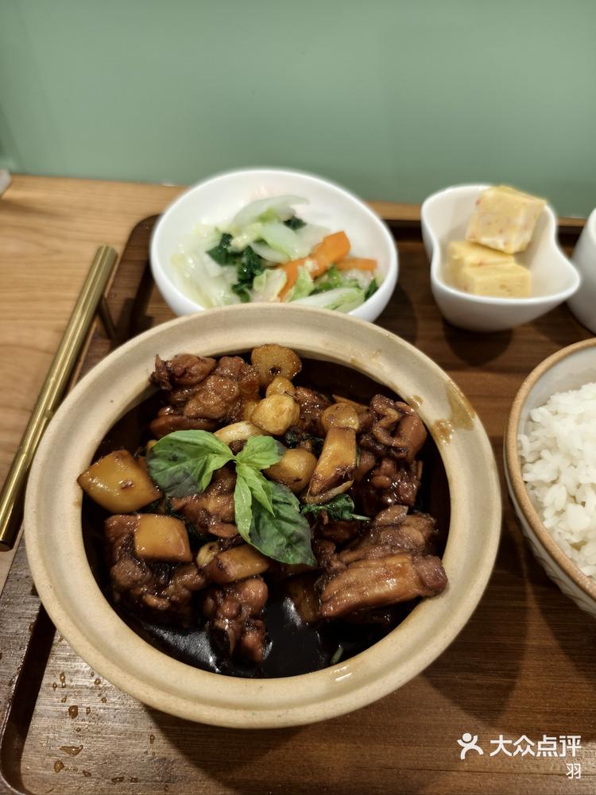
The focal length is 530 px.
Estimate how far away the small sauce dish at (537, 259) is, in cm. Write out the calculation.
Endpoints: (429, 274), (579, 275)
True size ~ 9.5 cm
Size in pixels = sqrt((579 - 429)**2 + (275 - 274)**2) = 150 px
Depth = focal length * true size / size in pixels = 530 * 9.5 / 150 = 33.6 cm
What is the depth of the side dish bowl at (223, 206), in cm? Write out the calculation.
Endpoints: (149, 243), (398, 253)
True size ~ 15.2 cm
Size in pixels = sqrt((398 - 149)**2 + (253 - 243)**2) = 249 px
Depth = focal length * true size / size in pixels = 530 * 15.2 / 249 = 32.4 cm
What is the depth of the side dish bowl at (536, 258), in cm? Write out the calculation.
Endpoints: (429, 274), (579, 274)
True size ~ 9.4 cm
Size in pixels = 579 - 429 = 150 px
Depth = focal length * true size / size in pixels = 530 * 9.4 / 150 = 33.2 cm
